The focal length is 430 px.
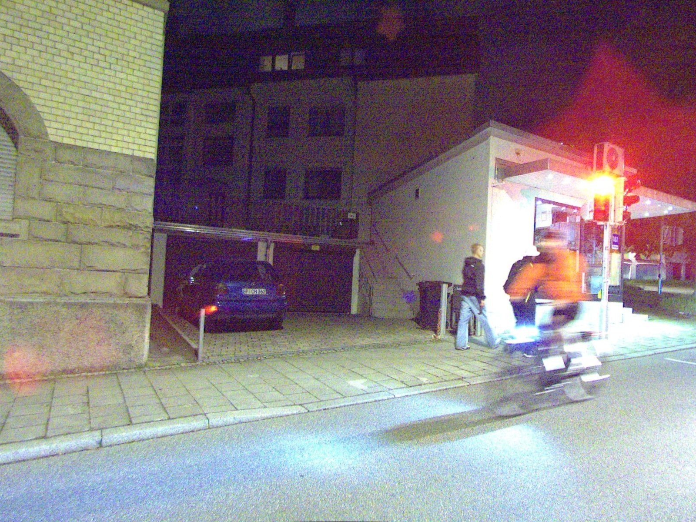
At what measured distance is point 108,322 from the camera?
5328 mm

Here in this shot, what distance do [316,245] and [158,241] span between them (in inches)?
177

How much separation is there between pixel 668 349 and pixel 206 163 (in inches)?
699

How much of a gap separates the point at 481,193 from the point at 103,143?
6.96m

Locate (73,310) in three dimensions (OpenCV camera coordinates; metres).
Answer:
(-3.30, 0.57, 5.10)

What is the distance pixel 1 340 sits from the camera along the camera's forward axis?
4800 millimetres

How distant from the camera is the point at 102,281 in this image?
211 inches

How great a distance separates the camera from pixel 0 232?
4829 millimetres

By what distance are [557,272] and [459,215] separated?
16.1 ft

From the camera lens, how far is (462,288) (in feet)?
24.4

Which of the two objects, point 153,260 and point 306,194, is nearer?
point 153,260

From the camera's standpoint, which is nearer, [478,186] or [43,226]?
[43,226]

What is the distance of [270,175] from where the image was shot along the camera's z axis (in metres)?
22.3

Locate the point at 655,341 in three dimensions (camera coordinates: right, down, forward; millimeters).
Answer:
(6175, 1559, 8657)

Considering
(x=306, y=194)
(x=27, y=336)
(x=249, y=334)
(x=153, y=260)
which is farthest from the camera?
(x=306, y=194)

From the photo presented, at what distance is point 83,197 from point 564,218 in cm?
1050

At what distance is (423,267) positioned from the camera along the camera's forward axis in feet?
38.7

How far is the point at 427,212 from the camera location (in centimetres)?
1166

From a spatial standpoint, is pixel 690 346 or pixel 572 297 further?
pixel 690 346

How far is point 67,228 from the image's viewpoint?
5115mm

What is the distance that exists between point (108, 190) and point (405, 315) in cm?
816

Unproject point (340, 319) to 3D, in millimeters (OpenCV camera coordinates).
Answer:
(-174, 1374, 10366)

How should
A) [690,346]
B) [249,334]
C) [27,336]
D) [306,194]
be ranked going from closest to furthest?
[27,336]
[249,334]
[690,346]
[306,194]
